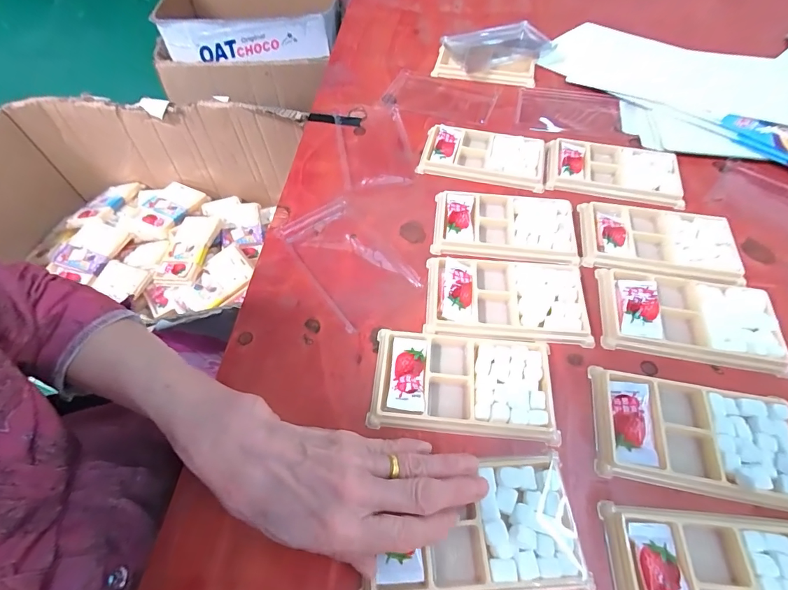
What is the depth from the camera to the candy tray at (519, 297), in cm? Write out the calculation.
Edge pixels: (426, 292), (586, 308)
True size across the line of sight ≈ 13.7 cm
Size in the image = sqrt((586 - 426)^2 + (308 - 292)^2) = 161 px
Focal length ≈ 390 px
Distance = focal length * true size / size in the image = 390 * 13.7 / 161 = 33.2 cm
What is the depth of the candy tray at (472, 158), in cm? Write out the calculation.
Edge pixels: (423, 148), (544, 168)
True size across the line of sight ≈ 13.5 cm
Size in the image = sqrt((544 - 423)^2 + (168 - 148)^2) = 123 px
Distance = focal length * true size / size in the image = 390 * 13.5 / 123 = 42.8 cm
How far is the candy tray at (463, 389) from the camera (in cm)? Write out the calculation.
Edge pixels: (373, 380), (552, 397)
True size across the line of sight ≈ 13.6 cm
Size in the image = sqrt((552 - 373)^2 + (397 - 380)^2) = 180 px
Distance = focal length * true size / size in the image = 390 * 13.6 / 180 = 29.5 cm
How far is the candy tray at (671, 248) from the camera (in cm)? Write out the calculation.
Edge pixels: (580, 232), (738, 251)
True size across the line of sight ≈ 14.9 cm
Size in the image = sqrt((738 - 580)^2 + (251 - 232)^2) = 159 px
Distance = focal length * true size / size in the image = 390 * 14.9 / 159 = 36.5 cm
